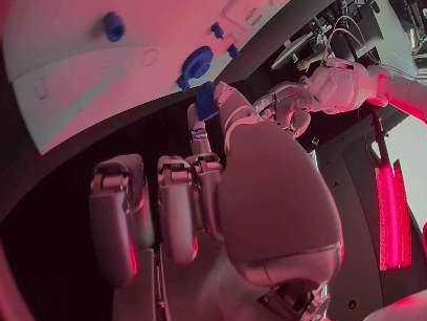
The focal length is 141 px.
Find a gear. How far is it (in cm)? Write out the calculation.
Location: (198, 64)
Edges: (177, 84), (211, 50)
Size in pixels = sqrt((211 - 177)^2 + (84 - 50)^2) = 48 px
Actual size ≈ 7.6 cm
Distance from the camera = focal length * actual size / size in pixels = 141 * 7.6 / 48 = 22.3 cm
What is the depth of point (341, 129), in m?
2.41
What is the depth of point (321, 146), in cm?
264.1
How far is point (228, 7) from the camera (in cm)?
15.6
